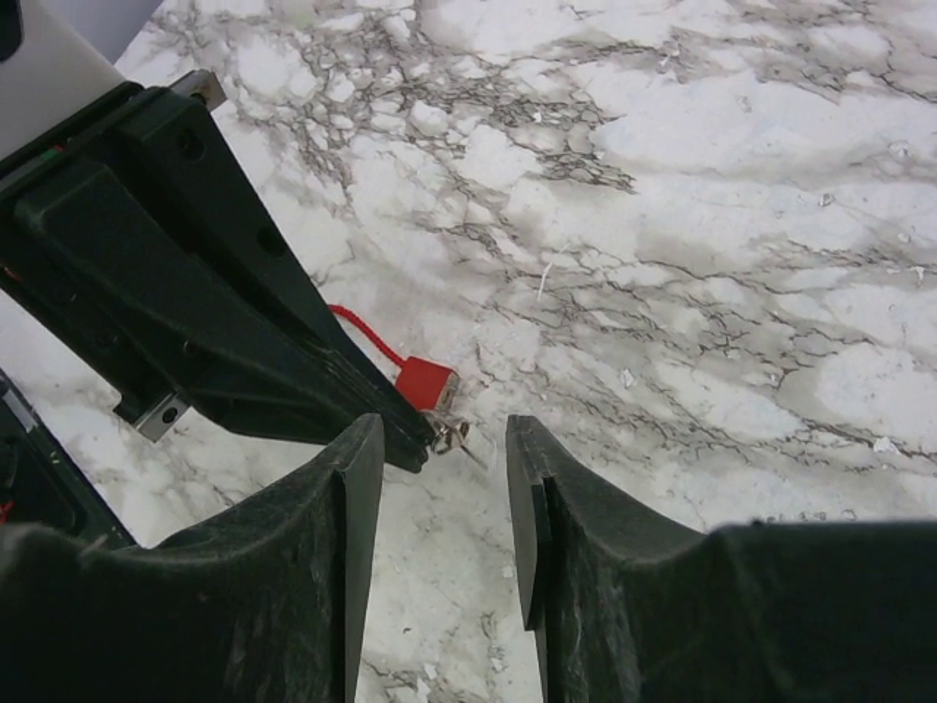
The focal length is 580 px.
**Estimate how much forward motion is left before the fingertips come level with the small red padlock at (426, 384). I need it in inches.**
approx. 4.7 in

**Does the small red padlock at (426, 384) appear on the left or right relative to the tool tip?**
left

